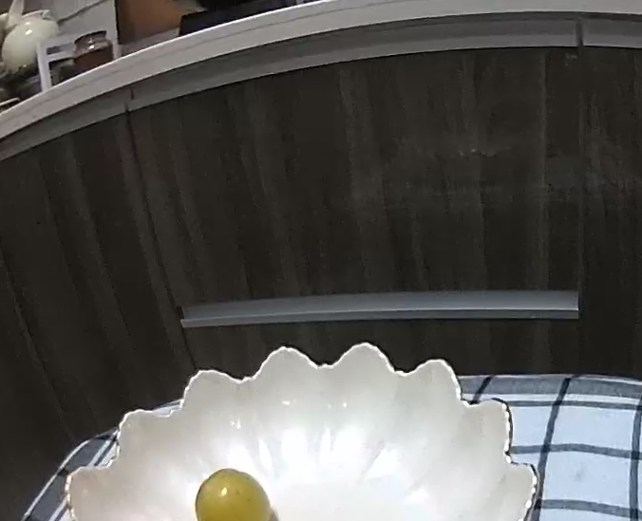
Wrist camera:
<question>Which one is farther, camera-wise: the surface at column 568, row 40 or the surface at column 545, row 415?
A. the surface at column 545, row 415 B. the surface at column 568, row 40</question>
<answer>B.</answer>
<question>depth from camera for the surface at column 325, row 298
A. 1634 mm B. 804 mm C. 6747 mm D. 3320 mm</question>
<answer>B.</answer>
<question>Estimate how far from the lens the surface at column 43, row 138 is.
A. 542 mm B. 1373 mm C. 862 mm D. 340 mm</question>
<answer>C.</answer>
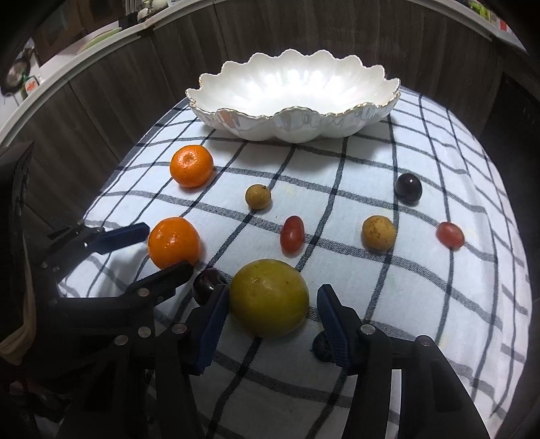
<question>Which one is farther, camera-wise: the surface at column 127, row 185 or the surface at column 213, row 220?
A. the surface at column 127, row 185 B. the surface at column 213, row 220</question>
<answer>A.</answer>
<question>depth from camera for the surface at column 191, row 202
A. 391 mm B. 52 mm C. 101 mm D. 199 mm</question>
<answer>D.</answer>
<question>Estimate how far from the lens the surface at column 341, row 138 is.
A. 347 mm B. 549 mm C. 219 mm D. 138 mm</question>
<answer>C.</answer>
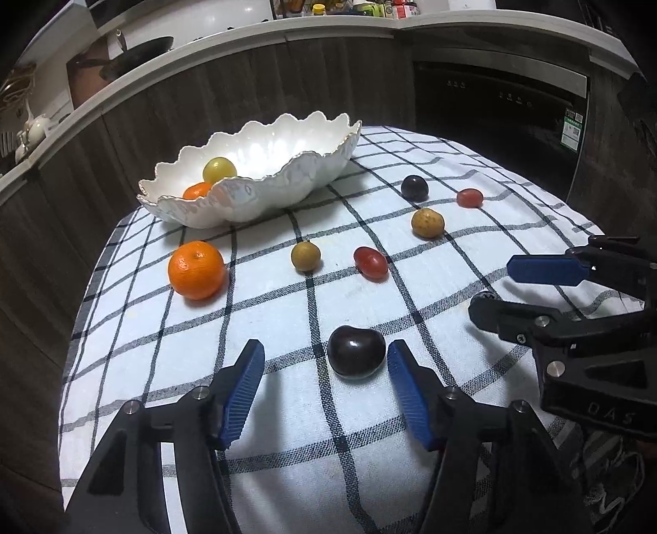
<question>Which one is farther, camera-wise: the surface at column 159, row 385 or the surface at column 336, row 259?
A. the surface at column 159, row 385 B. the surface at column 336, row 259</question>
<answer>B.</answer>
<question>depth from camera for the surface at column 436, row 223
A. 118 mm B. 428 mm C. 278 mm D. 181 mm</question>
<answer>D.</answer>
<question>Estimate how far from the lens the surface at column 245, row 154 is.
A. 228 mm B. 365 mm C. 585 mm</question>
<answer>B.</answer>
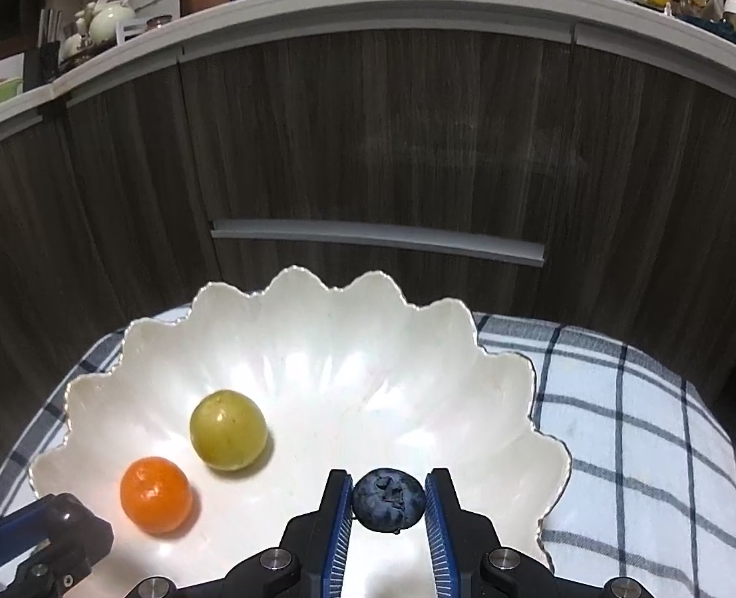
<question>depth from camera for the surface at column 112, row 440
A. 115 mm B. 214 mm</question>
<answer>B.</answer>
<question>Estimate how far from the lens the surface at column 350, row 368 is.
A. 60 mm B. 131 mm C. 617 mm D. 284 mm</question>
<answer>D.</answer>
